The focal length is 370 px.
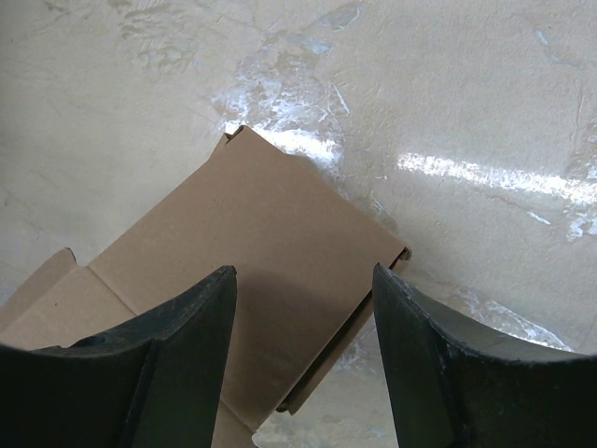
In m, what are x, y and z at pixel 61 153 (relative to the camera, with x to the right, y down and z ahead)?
(-0.207, -0.064, 0.307)

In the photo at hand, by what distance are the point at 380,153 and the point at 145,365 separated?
0.192m

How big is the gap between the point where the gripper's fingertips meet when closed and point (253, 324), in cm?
3.0

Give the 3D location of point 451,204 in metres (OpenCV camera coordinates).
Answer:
(0.087, -0.015, 0.217)

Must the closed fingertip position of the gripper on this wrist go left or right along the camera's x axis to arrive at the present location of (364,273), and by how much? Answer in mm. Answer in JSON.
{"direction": "right", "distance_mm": 28}

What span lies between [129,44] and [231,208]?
19.9 centimetres

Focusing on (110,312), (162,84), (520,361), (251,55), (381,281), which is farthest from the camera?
(162,84)

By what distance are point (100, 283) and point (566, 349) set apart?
242 mm

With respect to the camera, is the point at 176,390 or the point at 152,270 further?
the point at 152,270

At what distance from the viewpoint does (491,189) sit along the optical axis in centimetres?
21.0

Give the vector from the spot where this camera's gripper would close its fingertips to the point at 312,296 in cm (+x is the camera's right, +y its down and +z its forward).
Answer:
(0.4, 1.1, 1.1)

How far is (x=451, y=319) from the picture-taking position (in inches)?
3.53

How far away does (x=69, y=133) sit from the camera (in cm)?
30.3

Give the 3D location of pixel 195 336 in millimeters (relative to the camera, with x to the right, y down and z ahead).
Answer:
(-29, 28, 95)

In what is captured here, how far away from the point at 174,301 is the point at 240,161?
0.311 feet

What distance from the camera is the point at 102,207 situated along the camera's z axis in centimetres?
29.6

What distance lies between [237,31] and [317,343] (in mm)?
216

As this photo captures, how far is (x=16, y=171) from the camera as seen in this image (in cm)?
32.3

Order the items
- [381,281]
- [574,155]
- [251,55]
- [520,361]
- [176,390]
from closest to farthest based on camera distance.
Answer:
[520,361], [176,390], [381,281], [574,155], [251,55]

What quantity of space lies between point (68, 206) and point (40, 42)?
0.141 m

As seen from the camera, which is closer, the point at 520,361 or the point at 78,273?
the point at 520,361

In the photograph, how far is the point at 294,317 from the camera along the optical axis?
15.7 cm

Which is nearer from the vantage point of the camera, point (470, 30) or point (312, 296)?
point (312, 296)

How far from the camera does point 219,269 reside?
141mm

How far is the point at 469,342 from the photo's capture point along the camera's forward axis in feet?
0.238

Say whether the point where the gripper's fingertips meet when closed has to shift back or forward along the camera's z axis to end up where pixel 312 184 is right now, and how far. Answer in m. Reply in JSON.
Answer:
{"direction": "forward", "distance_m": 0.028}

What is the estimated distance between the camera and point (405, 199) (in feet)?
0.738
